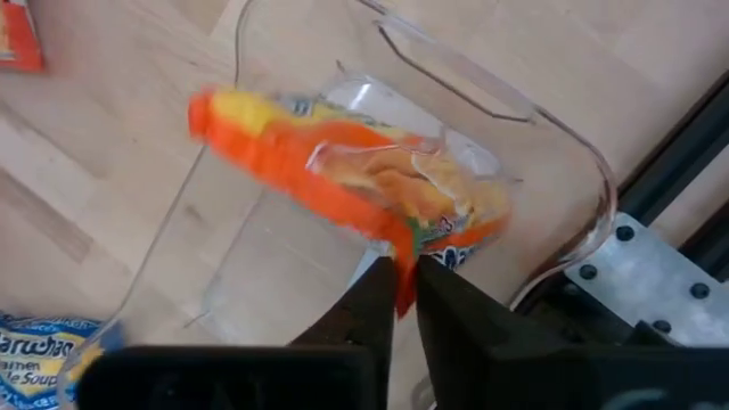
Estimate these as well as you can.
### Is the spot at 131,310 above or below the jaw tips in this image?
Below.

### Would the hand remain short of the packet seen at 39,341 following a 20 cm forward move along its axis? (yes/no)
No.

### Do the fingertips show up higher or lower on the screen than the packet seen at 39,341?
Higher.

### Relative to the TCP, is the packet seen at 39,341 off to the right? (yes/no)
No.

